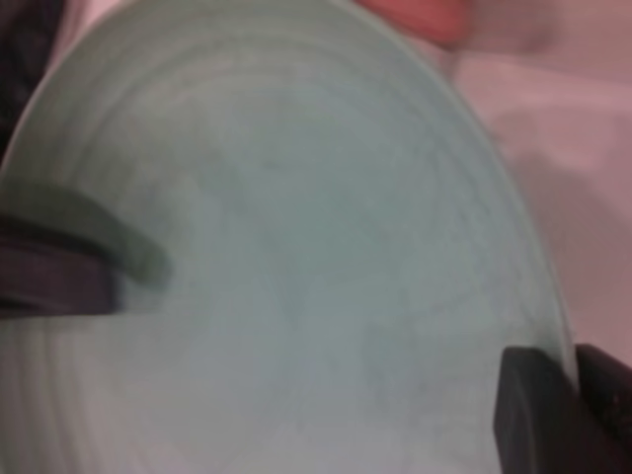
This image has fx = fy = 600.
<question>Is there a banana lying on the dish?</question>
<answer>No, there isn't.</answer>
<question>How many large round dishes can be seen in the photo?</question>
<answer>There is one large round dish.</answer>
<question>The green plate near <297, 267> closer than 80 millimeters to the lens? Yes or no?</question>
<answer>no</answer>
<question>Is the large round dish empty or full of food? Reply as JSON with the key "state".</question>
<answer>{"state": "empty"}</answer>
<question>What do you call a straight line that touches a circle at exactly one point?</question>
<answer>A tangent</answer>
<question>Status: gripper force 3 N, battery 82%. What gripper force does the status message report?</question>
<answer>3 N</answer>
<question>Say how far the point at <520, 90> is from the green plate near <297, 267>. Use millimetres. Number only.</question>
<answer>178</answer>
